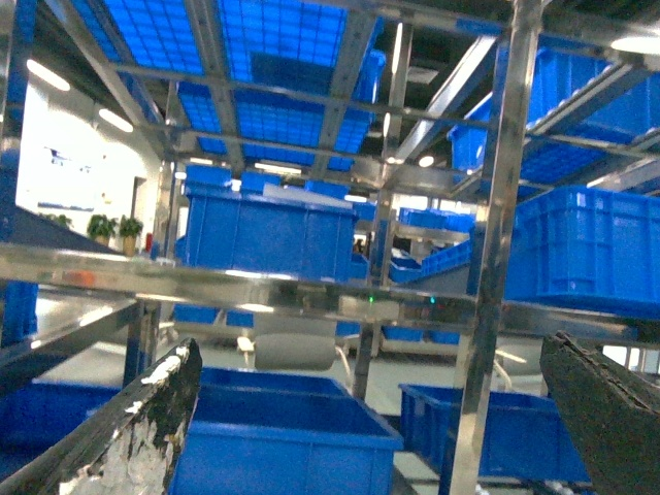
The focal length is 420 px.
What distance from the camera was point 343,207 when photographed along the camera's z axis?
852 millimetres

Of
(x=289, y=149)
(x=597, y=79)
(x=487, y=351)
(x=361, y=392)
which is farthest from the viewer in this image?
(x=361, y=392)

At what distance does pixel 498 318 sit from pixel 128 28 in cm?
77.8

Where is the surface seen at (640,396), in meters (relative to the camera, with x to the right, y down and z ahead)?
(0.054, 0.026, 0.076)

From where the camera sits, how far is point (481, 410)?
0.578m

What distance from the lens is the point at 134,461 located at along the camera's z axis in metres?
0.072

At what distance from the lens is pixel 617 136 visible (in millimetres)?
872

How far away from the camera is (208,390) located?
93.7cm

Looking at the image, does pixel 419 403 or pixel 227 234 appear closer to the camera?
pixel 227 234

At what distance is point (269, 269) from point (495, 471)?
28.60 inches

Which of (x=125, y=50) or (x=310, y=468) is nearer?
(x=310, y=468)

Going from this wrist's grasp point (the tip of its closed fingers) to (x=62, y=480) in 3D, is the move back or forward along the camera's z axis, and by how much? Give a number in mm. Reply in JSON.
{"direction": "back", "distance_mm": 40}

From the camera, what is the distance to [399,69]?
3.541ft

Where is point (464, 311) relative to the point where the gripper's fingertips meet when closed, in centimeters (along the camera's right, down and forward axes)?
(15.7, 5.3, 46.7)

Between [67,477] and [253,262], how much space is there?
77.4cm

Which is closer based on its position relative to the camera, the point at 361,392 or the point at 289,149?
the point at 289,149

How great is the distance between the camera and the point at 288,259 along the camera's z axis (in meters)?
0.829

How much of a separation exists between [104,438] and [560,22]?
688 millimetres

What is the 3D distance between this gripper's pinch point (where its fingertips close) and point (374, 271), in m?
1.186

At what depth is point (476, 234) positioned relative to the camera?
1.997ft

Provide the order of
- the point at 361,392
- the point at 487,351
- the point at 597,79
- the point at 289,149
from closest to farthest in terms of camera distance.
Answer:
the point at 487,351, the point at 597,79, the point at 289,149, the point at 361,392

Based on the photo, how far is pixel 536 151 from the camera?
97.9 centimetres

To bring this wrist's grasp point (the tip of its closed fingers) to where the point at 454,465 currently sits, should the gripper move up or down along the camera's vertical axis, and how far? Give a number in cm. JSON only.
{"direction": "down", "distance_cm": 26.9}

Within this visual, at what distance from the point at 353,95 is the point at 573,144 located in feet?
1.607

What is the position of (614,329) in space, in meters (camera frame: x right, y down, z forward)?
(0.378, 0.102, 0.579)

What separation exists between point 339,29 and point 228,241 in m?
0.429

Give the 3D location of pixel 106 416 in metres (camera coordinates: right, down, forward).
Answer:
(-0.041, 0.028, 0.072)
